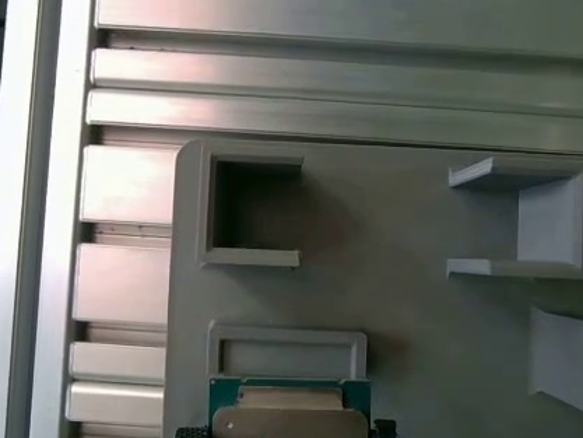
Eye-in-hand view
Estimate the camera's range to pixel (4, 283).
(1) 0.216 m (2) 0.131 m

1

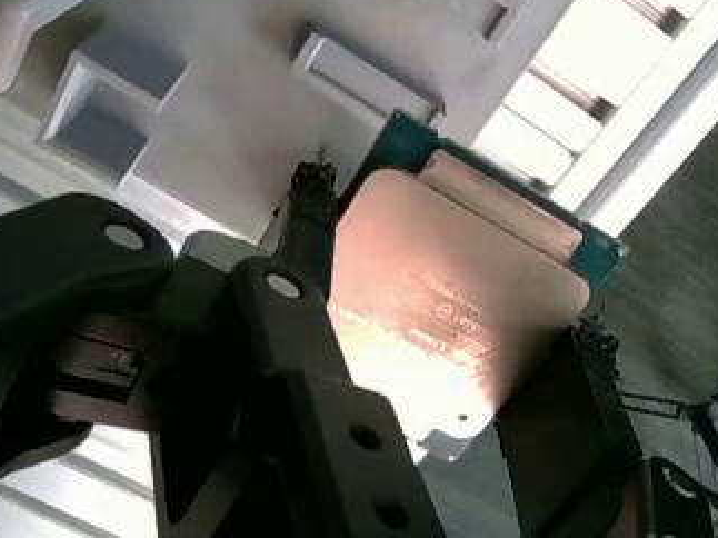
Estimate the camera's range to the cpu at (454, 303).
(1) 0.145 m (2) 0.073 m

1

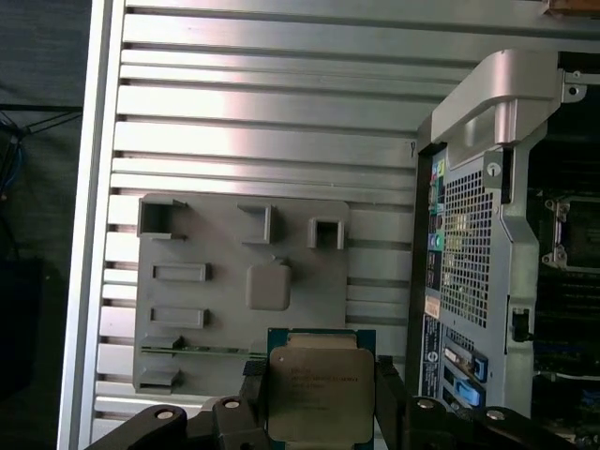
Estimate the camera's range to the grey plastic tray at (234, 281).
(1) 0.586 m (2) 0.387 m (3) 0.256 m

2

